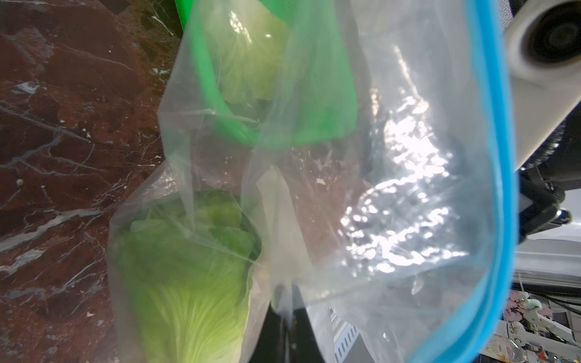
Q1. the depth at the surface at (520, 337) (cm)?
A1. 91.5

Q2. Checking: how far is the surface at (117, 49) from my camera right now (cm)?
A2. 22.8

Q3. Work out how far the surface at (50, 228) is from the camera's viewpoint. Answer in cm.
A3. 17.6

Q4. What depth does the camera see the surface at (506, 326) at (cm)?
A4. 96.7

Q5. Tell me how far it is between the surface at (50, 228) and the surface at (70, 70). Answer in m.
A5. 0.143

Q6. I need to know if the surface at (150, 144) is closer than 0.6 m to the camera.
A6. Yes.

